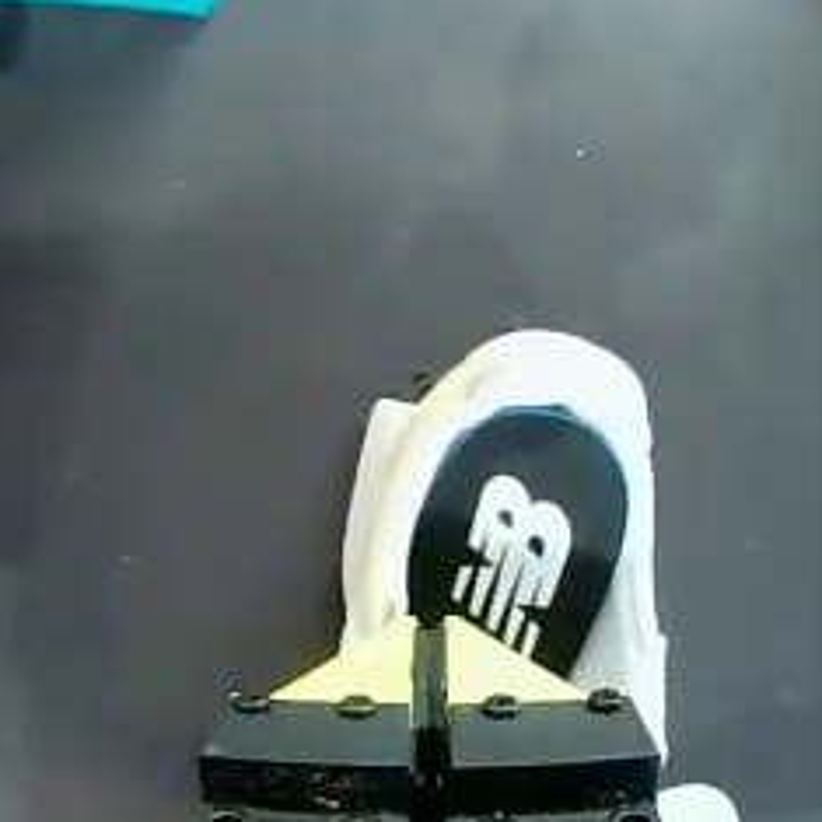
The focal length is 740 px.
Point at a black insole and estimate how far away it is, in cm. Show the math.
Location: (526, 515)
Endpoints: (430, 486), (613, 566)
Size in pixels = sqrt((613 - 430)^2 + (566 - 486)^2) = 200 px
Real size ≈ 5.7 cm
Depth = focal length * real size / size in pixels = 740 * 5.7 / 200 = 21.1 cm
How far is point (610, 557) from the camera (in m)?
0.200
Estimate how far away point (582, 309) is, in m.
0.319
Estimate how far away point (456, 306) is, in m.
0.310
